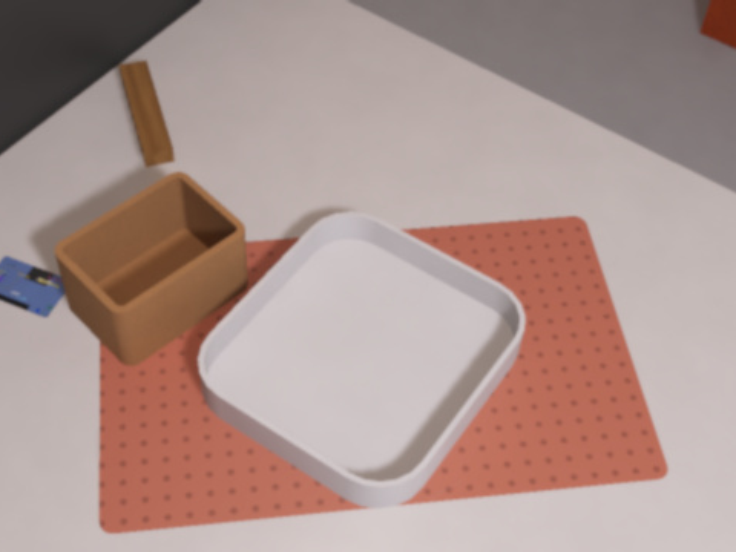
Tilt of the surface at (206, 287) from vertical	0°
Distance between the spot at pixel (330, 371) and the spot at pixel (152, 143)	36.5 centimetres
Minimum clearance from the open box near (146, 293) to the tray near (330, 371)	2.6 centimetres
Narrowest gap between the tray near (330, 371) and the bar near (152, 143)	20.9 centimetres
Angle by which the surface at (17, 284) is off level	0°
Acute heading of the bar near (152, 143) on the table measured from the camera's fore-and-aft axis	21°
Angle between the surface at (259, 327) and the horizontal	1°
